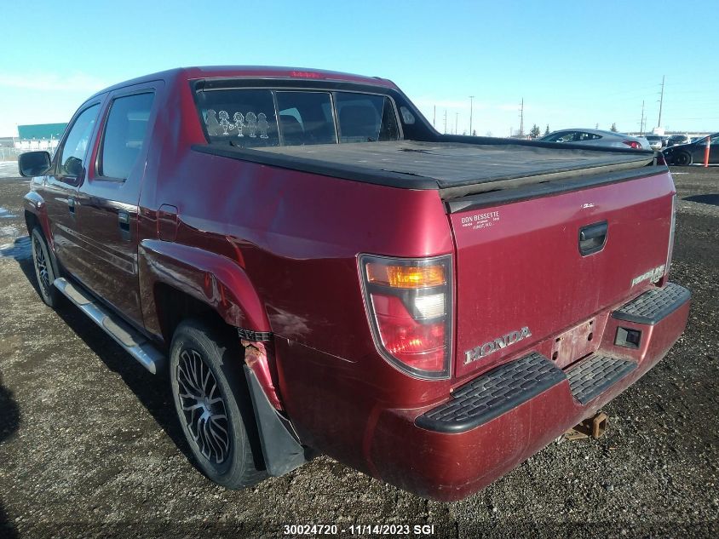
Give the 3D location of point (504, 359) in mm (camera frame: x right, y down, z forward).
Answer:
(559, 348, 2039)

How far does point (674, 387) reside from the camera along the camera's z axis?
3.45m

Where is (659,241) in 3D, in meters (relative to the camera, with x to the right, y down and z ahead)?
(1.58, -0.15, 2.78)

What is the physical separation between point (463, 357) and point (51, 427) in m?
2.74

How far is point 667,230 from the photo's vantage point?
283 cm

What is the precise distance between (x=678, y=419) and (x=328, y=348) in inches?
94.2

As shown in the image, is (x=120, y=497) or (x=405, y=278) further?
(x=120, y=497)

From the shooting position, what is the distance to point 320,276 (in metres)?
1.85

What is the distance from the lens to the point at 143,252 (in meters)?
2.87

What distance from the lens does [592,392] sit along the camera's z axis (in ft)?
7.42

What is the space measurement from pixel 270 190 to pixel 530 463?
1.94 m

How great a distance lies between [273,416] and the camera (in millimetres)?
2153

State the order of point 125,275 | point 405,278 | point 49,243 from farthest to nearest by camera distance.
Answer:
point 49,243, point 125,275, point 405,278

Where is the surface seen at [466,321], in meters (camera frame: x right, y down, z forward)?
(0.37, 0.18, 1.84)

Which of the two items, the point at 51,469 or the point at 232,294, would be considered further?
the point at 51,469

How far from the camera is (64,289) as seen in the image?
4440mm

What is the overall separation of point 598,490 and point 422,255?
1.69 metres

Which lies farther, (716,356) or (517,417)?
(716,356)

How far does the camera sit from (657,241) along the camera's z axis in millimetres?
2757

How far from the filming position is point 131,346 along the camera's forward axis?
3210 mm

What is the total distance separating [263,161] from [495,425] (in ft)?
4.34

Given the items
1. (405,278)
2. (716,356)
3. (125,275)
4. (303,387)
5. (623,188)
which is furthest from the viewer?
(716,356)

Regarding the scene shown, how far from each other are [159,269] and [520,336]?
5.85 feet
